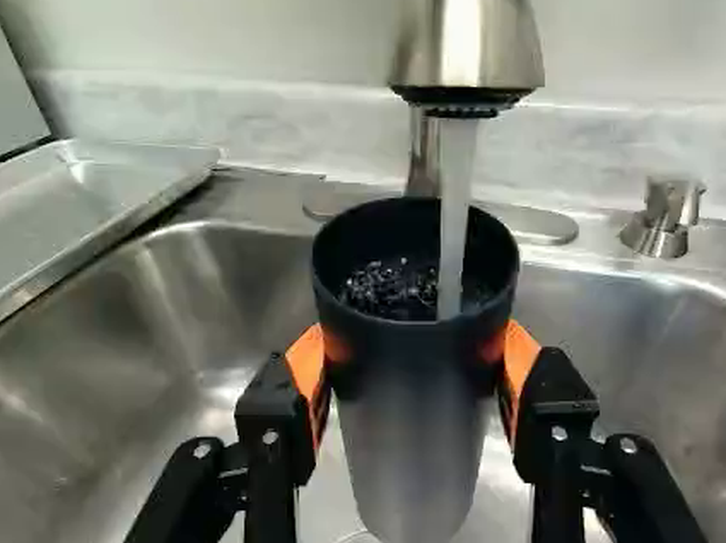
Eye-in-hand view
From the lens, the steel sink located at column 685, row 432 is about 0.32 meters away.
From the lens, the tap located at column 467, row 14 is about 0.11 meters away.
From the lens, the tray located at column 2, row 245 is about 0.40 meters away.
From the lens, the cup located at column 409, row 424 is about 0.14 meters away.
